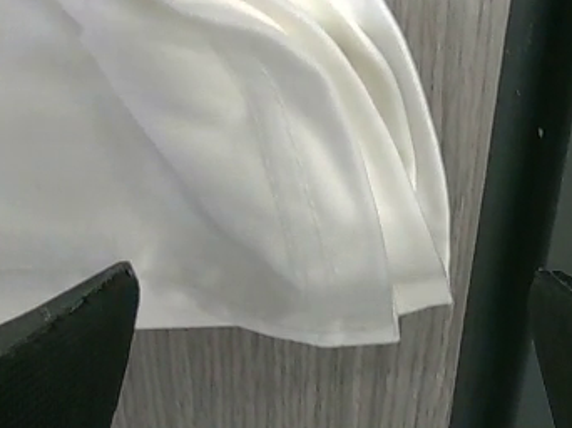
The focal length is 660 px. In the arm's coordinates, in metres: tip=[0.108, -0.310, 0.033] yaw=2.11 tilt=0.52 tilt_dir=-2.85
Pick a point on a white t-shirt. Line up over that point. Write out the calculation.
White t-shirt: at (82, 72)
Going straight down, the gripper lands at: (339, 281)
Error right in the picture: about -0.054 m
Error up in the picture: about 0.045 m
Picture right, in the arm's axes = (cos(yaw), sin(yaw)) = (cos(2.11), sin(2.11)) = (-0.513, 0.858)
Picture up, in the arm's axes = (-sin(yaw), cos(yaw)) = (-0.858, -0.513)
Move = error right * picture right + error up * picture up = -0.054 * (-0.513, 0.858) + 0.045 * (-0.858, -0.513) = (-0.011, -0.069) m
New position = tip + move = (0.108, -0.310) + (-0.011, -0.069) = (0.097, -0.379) m
Distance to move = sqrt((-0.011)^2 + (-0.069)^2) = 0.070 m
Lined up before moving (within 0.02 m)? 0.070 >= 0.02, so no
